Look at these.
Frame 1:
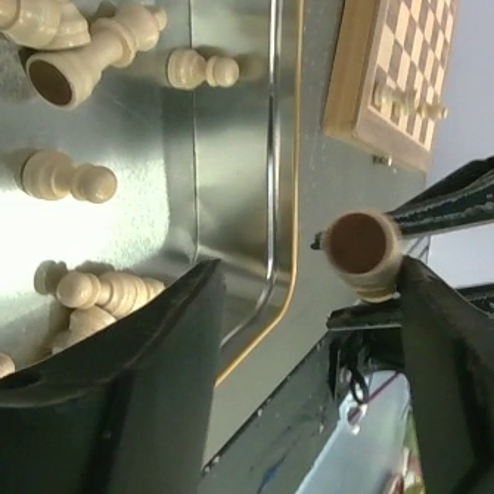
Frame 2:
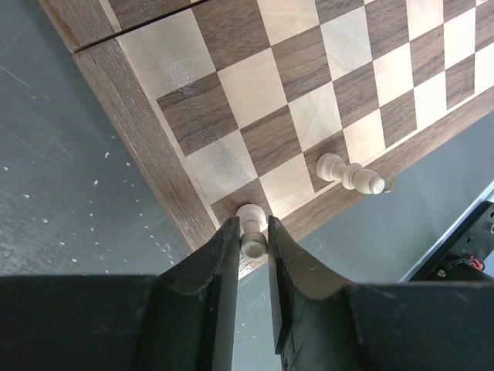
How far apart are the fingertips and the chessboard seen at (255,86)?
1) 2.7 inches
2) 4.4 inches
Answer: 1) 2.7 inches
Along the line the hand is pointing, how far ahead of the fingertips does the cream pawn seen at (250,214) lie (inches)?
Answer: 0.4 inches
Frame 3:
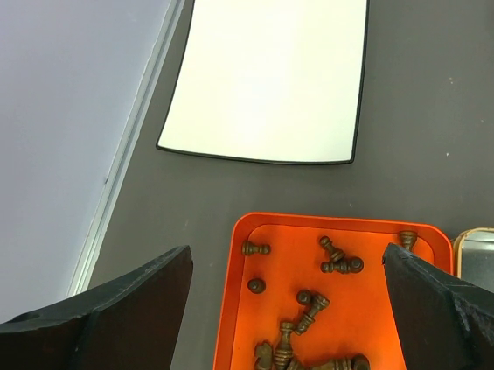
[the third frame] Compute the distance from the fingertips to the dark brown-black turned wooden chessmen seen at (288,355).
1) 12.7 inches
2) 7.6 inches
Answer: 2) 7.6 inches
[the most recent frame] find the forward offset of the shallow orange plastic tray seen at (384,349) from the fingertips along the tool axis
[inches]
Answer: 0.8 inches
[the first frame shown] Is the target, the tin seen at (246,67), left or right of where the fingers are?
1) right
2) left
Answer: 2) left
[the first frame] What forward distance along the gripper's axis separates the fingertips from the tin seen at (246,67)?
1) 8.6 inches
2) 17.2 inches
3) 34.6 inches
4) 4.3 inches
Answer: 4) 4.3 inches
